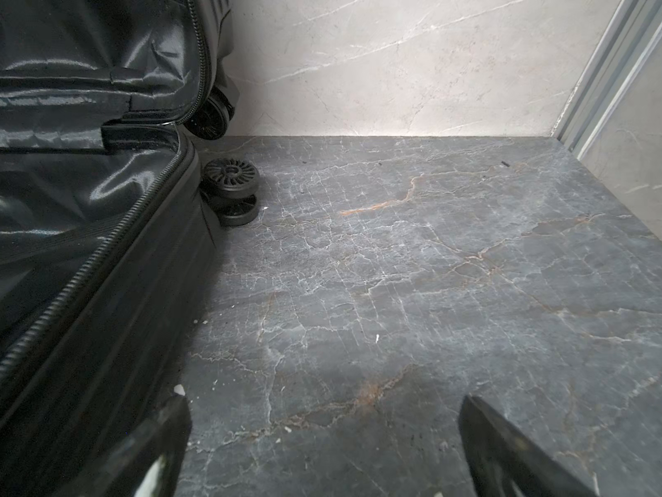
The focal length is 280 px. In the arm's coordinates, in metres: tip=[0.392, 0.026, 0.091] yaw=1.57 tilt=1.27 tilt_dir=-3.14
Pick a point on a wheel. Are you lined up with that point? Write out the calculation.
Wheel: pixel (231, 178)
Spot straight below the gripper: (334, 464)
Offset right in the picture: about -0.096 m
Offset up in the picture: about 0.194 m
Picture right, in the arm's axes = (cos(yaw), sin(yaw)) = (cos(1.57), sin(1.57)) = (0.001, 1.000)
Picture up, in the arm's axes = (-sin(yaw), cos(yaw)) = (-1.000, 0.001)
Move = offset right * picture right + offset up * picture up = -0.096 * (0.001, 1.000) + 0.194 * (-1.000, 0.001) = (-0.194, -0.096) m
Goal = tip + move = (0.392, 0.026) + (-0.194, -0.096) = (0.198, -0.070) m
Length of the move = sqrt((-0.194)^2 + (-0.096)^2) = 0.216 m
Lined up (within 0.02 m)? 0.216 >= 0.02, so no
